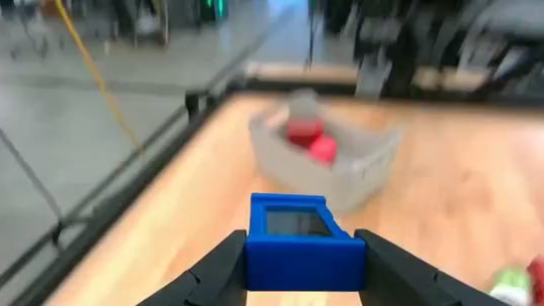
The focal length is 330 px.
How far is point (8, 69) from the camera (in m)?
3.864
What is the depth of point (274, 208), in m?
0.130
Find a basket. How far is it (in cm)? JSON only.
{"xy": [349, 180], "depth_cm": 38.7}
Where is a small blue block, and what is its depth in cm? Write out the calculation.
Pixel: (304, 256)
Endpoints: (245, 242), (363, 242)
Apparent size = 363 − 245 = 118 px
Physical size ≈ 3.4 cm
Depth = focal length × physical size ÷ apparent size = 330 × 3.4 ÷ 118 = 9.5 cm
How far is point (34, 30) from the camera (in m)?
4.750
